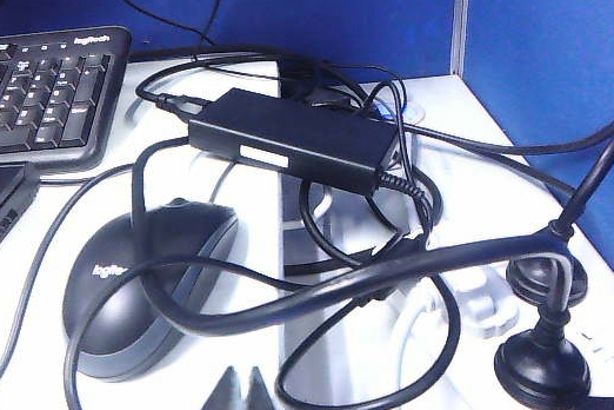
is it lined up with the mouse at pixel [148, 283] within 5 centimeters or not
Return a boolean.
=> false
How much distance separates the camera from the mouse at pixel [148, 283], in cm? Tell me briefly.
=> 20.0 centimeters, roughly.
